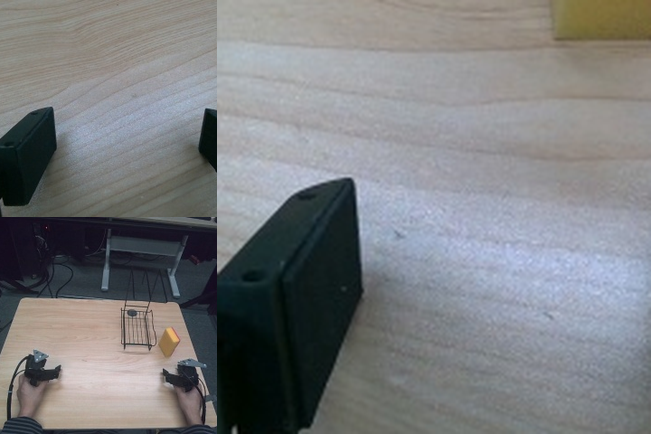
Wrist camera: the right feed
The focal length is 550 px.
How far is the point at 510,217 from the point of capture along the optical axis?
11.4 centimetres

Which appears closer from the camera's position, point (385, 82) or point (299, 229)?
point (299, 229)

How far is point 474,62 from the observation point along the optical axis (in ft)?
0.435

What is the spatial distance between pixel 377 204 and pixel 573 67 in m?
0.058

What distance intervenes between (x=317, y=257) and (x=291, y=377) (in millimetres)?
16

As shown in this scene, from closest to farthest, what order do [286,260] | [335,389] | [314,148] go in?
[286,260] → [335,389] → [314,148]

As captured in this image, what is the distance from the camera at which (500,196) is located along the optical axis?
116 mm

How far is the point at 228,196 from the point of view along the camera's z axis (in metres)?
0.121

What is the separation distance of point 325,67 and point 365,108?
0.65 inches

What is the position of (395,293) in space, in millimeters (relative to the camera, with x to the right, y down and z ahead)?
(-7, 15, 109)

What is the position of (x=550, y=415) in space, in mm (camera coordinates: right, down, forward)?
(21, 35, 97)

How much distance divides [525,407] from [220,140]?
0.285 ft

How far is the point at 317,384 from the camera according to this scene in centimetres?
7.6

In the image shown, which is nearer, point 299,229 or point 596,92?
point 299,229

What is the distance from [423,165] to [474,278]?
2.8 cm

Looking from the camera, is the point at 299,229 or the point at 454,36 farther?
the point at 454,36

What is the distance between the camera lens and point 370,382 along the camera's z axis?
10.2cm

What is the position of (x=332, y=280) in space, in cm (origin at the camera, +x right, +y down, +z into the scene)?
(-1.4, 0.9, 8.2)

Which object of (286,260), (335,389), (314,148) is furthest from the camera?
(314,148)

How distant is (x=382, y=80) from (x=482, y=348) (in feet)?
0.222

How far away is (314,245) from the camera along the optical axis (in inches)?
2.97

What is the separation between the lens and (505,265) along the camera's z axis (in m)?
0.109

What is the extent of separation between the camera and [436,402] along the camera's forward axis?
0.326 feet
